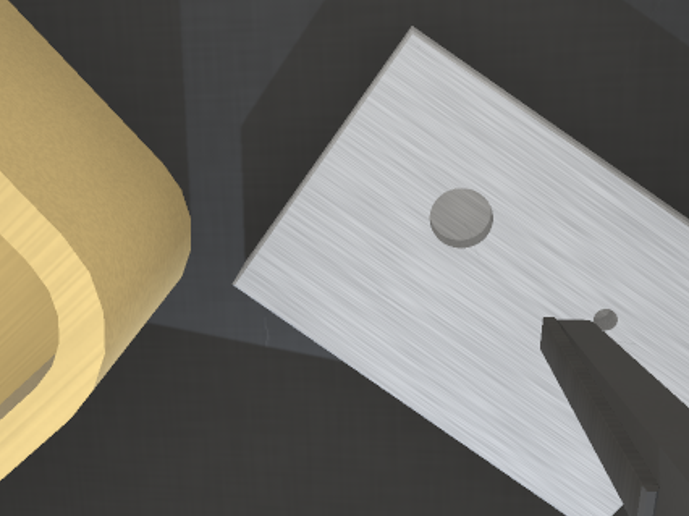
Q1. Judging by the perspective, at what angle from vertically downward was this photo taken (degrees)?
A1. 19

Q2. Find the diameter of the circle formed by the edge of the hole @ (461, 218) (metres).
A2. 0.011

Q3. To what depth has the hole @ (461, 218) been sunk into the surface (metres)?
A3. 0.005

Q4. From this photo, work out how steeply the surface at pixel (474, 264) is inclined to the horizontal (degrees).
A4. 0

